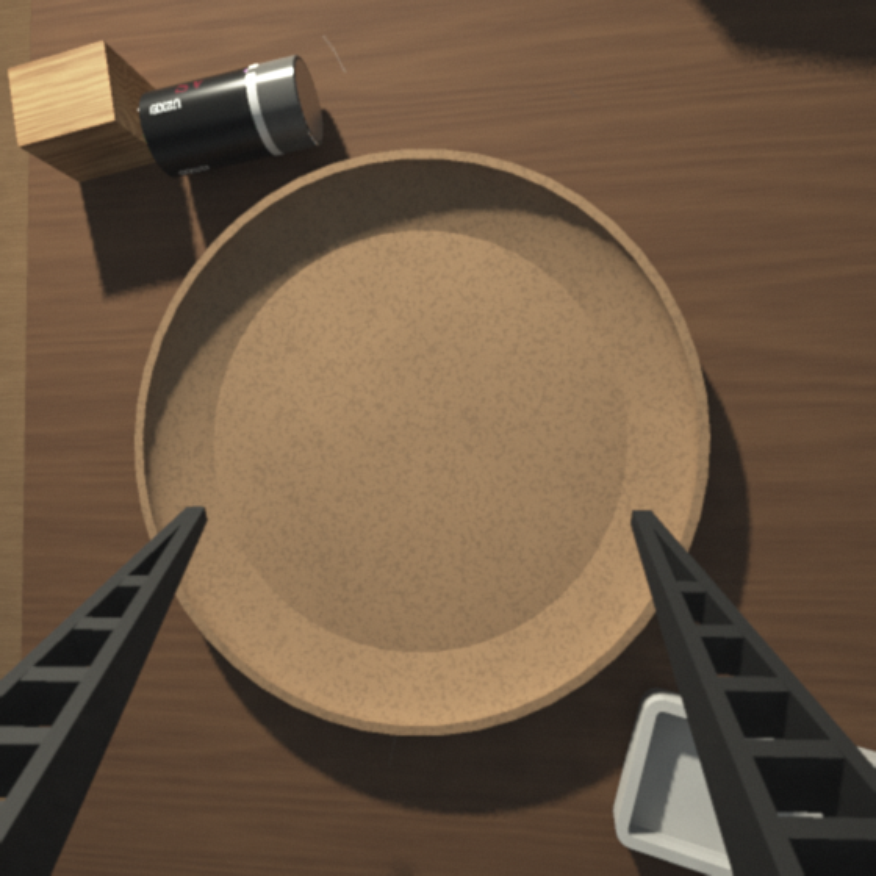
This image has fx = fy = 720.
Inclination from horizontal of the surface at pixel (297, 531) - 0°
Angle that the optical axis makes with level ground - 80°
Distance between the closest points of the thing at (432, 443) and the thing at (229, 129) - 0.4 inches
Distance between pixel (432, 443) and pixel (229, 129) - 4.4 inches
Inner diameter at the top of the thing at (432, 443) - 6.5 inches
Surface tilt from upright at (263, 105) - 67°
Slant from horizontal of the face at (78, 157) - 90°
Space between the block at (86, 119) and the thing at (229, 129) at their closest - 0.2 inches
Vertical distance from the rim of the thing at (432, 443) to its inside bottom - 0.4 inches
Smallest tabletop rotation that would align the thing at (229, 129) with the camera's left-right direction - 8°
